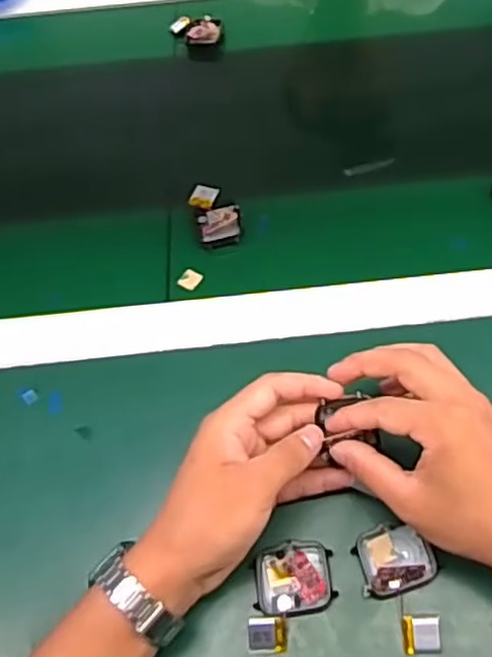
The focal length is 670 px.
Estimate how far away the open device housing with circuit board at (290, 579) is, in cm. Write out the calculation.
Edges: (255, 579), (331, 579)
True size ≈ 4.6 cm
Size in pixels = 331 − 255 = 76 px
Distance = focal length × true size ÷ size in pixels = 670 × 4.6 ÷ 76 = 40.6 cm
